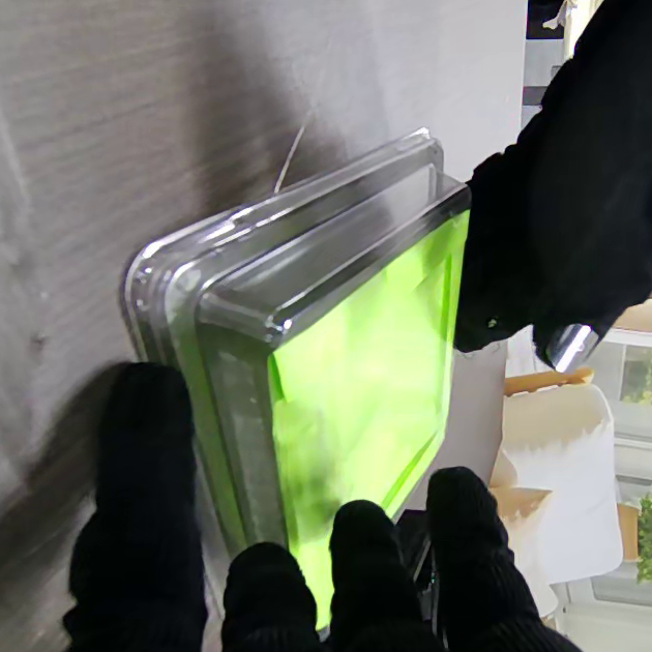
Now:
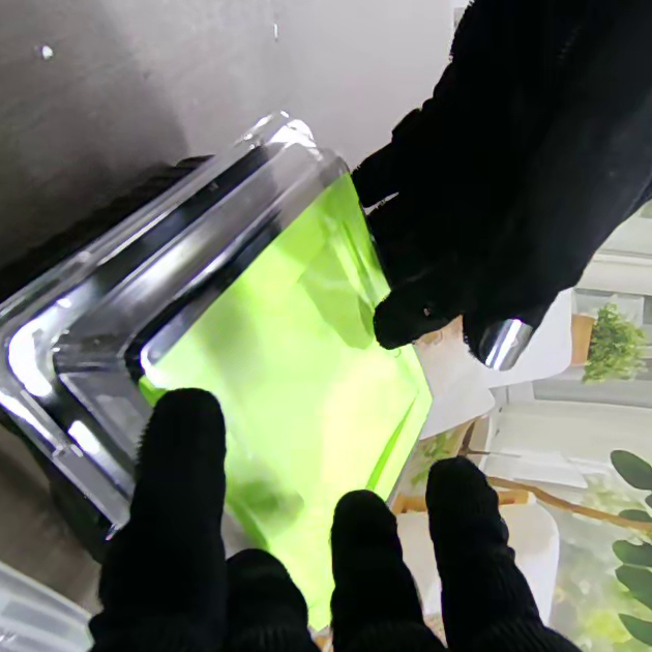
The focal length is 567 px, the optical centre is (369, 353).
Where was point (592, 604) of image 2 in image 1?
out of view
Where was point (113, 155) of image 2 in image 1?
hidden
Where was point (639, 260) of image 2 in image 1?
out of view
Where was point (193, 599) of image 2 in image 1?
on the gripper
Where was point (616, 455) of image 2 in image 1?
out of view
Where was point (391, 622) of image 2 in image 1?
on the gripper
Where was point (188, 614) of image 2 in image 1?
on the gripper
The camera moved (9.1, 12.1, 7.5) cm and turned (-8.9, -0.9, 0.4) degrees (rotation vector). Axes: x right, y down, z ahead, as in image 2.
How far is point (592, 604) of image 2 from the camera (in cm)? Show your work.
In image 1: out of view, so can't triangulate
Estimated depth ≈ 39.6 cm
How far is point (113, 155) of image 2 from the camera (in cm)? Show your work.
In image 1: hidden, so can't triangulate
Estimated depth ≈ 22.2 cm
